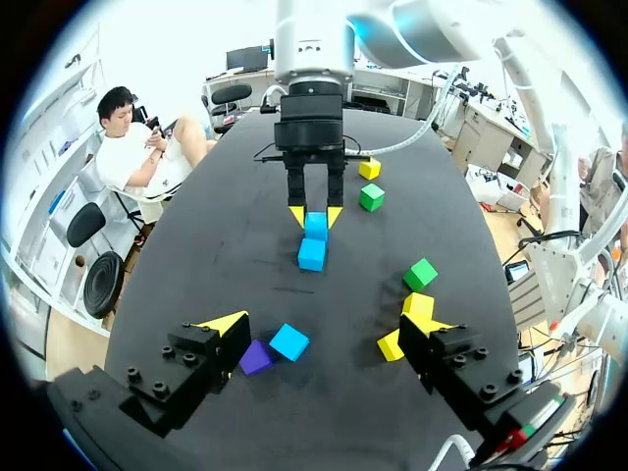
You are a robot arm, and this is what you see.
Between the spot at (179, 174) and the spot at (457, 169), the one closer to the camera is the spot at (457, 169).
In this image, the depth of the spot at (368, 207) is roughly 337 millimeters.
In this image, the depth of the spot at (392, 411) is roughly 167 millimeters.
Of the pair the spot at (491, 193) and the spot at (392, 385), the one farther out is the spot at (491, 193).
